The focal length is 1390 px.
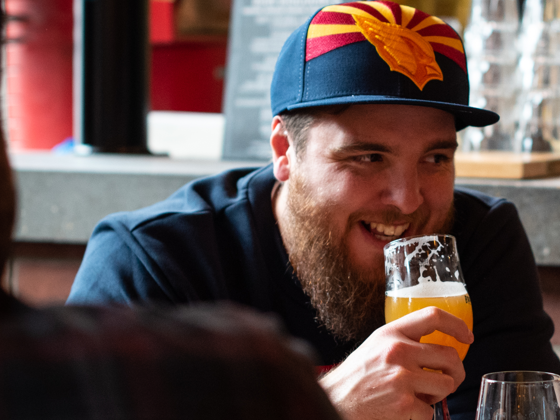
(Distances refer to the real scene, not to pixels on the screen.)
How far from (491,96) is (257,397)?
1819 millimetres

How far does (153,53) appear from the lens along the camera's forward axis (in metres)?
3.41

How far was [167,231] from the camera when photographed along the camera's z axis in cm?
183

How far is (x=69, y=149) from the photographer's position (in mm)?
2841

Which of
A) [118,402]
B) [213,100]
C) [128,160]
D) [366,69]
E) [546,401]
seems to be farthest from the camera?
[213,100]

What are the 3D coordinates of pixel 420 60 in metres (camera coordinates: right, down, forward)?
(0.18, -0.19, 1.78)

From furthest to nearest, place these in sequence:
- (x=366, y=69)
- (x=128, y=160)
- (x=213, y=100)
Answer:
(x=213, y=100)
(x=128, y=160)
(x=366, y=69)

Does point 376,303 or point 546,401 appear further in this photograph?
point 376,303

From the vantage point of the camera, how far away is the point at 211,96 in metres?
3.48

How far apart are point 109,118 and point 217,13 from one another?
0.67 metres

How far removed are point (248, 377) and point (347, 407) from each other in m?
0.77

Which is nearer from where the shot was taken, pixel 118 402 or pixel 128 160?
pixel 118 402

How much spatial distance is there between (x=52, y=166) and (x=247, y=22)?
1.49 ft

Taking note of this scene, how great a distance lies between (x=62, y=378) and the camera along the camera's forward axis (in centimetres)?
69

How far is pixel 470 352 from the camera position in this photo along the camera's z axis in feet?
5.92

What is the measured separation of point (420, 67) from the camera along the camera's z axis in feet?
5.82

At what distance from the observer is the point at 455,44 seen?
1.85 meters

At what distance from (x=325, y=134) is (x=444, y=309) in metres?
0.35

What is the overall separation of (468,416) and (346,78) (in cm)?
46

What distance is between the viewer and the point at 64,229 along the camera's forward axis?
8.39 feet

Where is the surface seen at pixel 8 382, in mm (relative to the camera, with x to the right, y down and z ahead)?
(-131, 83, 679)

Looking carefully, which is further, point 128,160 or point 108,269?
point 128,160

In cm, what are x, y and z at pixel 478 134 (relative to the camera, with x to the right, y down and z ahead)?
(35, -13, 248)
